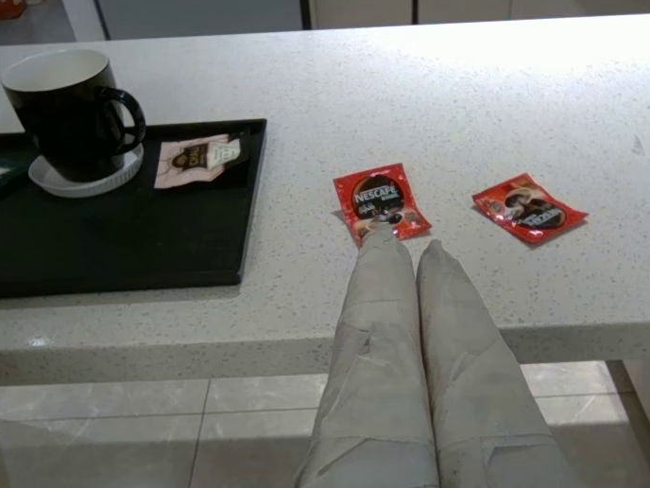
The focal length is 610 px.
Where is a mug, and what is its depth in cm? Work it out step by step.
Pixel: (67, 99)
Edges: (39, 54), (117, 171)
Apparent size = sqrt((117 - 39)^2 + (171 - 54)^2) = 141 px
Actual size ≈ 12.0 cm
Depth = focal length * actual size / apparent size = 610 * 12.0 / 141 = 51.9 cm
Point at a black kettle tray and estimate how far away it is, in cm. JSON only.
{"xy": [143, 236], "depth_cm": 50.9}
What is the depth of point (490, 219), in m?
0.510
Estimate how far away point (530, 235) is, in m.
0.490
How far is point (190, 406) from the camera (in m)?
1.444
